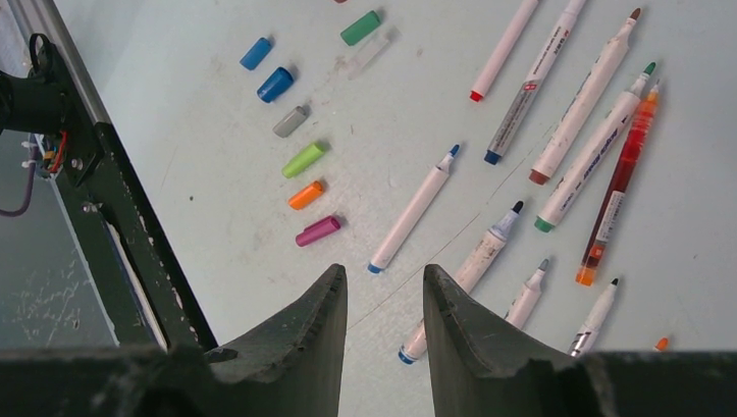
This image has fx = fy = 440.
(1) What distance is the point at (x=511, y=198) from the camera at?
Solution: about 28.4 cm
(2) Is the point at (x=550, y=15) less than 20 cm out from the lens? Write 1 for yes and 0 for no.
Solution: 0
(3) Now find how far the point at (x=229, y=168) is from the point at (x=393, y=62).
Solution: about 19.0 cm
